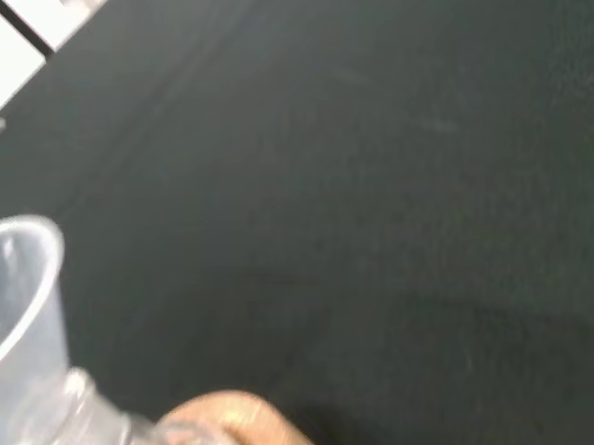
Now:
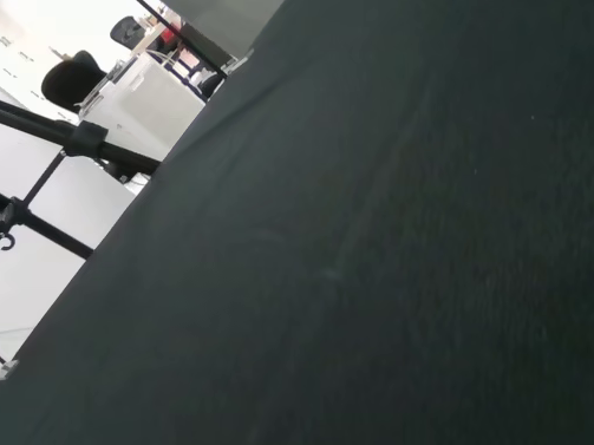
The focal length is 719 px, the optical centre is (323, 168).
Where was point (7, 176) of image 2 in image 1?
out of view
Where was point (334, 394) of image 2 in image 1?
[467, 217]
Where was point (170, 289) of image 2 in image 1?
[225, 97]
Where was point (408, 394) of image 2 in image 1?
[545, 227]
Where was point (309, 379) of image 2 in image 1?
[437, 202]
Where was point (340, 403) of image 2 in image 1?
[475, 223]
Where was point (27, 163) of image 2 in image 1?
out of view
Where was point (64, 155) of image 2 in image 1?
out of view
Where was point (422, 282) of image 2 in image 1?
[545, 151]
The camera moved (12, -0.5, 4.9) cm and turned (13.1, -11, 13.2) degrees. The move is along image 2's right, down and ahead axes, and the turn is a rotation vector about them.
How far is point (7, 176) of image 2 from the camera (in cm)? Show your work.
Match in image 1: out of view, so can't triangulate
Depth by eye ≈ 203.6 cm
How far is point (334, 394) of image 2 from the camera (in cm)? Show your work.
Match in image 1: (467, 217)
Lens distortion: small
Corrected for the turn = (467, 217) rotated by (-13.1, 11, -13.2) degrees = (655, 340)
Disparity in x = 655 − 334 = 321 px
Pixels from centre = 655 − 323 = 332 px
Depth = (focal length × move right − pixels from centre × move ahead) / disparity = (719 × 12 − 332 × 4.9) / 321 = (8628 − 1626.8) / 321 = 7001.2 / 321 = 21.8 cm
